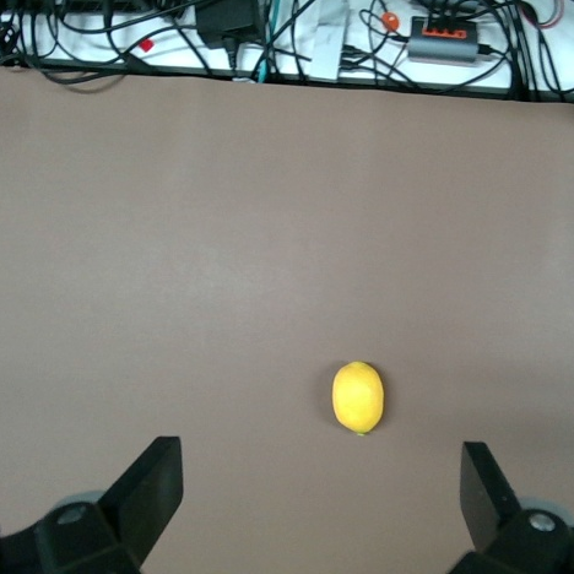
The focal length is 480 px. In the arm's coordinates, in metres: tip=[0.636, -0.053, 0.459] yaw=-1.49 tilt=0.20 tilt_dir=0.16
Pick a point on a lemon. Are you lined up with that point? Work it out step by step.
Lemon: at (358, 395)
Where the gripper would land: (351, 374)
Offset right in the image ≈ 0.009 m
Offset up in the image ≈ -0.025 m
Image right, in the arm's axes = (cos(yaw), sin(yaw)) = (cos(-1.49), sin(-1.49)) = (0.081, -0.997)
Image up, in the arm's axes = (-sin(yaw), cos(yaw)) = (0.997, 0.081)
Move = offset right × image right + offset up × image up = 0.009 × (0.081, -0.997) + (-0.025) × (0.997, 0.081) = (-0.024, -0.011) m
Target = tip + move = (0.636, -0.053) + (-0.024, -0.011) = (0.612, -0.064) m
Length of the move = √((-0.024)² + (-0.011)²) = 0.026 m
Lined up (within 0.02 m)? 0.026 ≥ 0.02, so no
